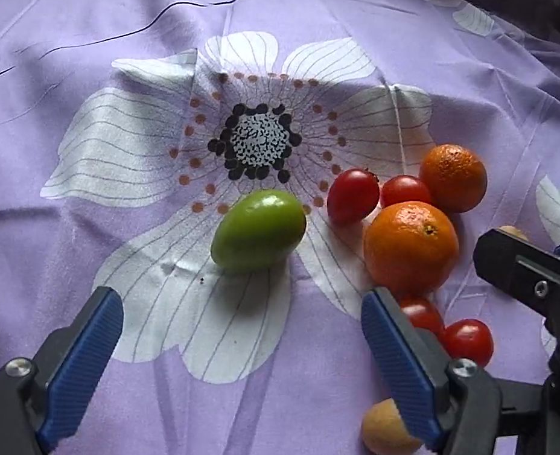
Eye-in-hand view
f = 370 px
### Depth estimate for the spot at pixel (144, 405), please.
That's 5.0 in.

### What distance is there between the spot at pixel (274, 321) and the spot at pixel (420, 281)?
Around 2.6 in, point to point.

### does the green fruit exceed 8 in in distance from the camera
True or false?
false

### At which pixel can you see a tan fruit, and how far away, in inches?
(388, 428), 4.8 in

